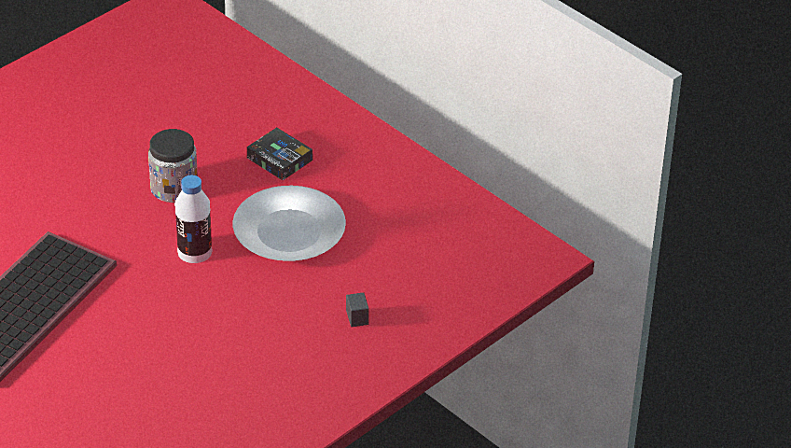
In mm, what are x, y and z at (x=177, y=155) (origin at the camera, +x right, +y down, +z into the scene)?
(-337, -106, 3609)

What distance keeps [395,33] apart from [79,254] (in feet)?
2.33

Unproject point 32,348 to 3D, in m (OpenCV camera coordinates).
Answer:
(-0.533, 0.183, 3.420)

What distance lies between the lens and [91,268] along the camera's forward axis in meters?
3.53

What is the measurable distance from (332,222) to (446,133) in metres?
0.41

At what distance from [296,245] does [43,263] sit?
0.39m

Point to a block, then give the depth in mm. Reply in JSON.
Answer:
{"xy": [357, 309], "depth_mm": 3452}

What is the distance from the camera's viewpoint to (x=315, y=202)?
12.012ft

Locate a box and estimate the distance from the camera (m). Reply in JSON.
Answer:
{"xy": [279, 153], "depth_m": 3.729}

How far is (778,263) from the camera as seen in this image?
184.60 inches

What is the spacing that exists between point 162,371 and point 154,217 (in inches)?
13.31

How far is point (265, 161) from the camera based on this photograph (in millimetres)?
3723

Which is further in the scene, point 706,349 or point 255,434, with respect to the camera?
point 706,349

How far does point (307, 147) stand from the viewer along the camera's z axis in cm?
374.2

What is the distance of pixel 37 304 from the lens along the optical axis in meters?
3.47

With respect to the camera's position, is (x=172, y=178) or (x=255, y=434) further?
(x=172, y=178)

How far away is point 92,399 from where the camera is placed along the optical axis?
335.3 centimetres

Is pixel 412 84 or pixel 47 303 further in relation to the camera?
pixel 412 84

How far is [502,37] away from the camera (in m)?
3.72
